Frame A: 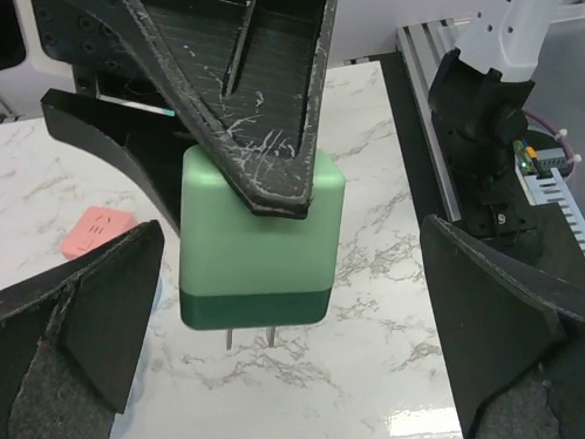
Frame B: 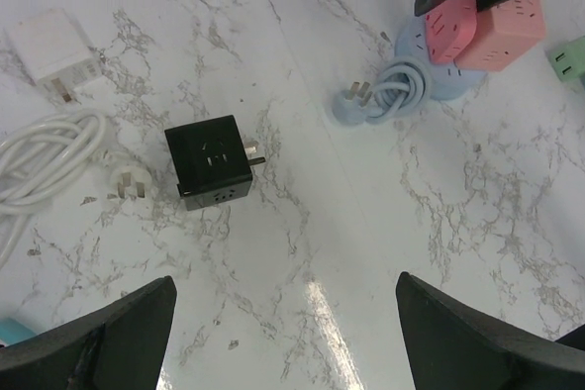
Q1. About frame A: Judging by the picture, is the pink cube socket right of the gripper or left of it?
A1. Left.

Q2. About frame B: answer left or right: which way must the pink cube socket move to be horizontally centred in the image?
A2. Left.

